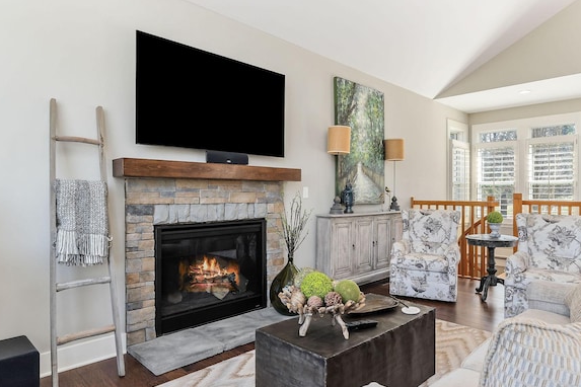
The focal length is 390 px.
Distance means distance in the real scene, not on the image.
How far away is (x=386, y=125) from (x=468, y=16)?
64.3 inches

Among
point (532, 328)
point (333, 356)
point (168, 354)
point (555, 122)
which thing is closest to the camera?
point (532, 328)

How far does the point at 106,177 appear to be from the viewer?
2823mm

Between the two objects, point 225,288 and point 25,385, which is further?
point 225,288

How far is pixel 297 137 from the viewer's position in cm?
424

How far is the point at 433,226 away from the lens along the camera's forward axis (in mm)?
4514

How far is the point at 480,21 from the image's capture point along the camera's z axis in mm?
4661

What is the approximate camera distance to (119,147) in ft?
9.69

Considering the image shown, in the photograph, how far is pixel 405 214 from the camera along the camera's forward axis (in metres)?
4.69

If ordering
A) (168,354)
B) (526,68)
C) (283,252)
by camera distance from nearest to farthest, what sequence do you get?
1. (168,354)
2. (283,252)
3. (526,68)

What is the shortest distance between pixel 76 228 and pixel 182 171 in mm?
841

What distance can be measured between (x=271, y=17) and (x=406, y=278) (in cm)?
301

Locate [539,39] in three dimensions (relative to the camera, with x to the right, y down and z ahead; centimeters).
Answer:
(340, -211, 519)

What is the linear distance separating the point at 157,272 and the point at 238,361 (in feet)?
3.11

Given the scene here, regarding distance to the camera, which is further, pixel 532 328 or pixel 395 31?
pixel 395 31

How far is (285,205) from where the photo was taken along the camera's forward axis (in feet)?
13.4

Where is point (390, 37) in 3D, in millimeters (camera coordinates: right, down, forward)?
(1175, -1820, 4514)

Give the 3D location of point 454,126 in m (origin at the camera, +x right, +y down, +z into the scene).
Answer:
(2.95, -1.21, 6.91)

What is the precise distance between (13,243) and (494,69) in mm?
6086

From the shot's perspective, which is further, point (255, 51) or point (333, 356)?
point (255, 51)

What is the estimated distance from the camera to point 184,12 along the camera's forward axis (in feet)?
10.7

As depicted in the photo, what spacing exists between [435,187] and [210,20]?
4.55 metres

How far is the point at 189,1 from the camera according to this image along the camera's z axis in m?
3.28
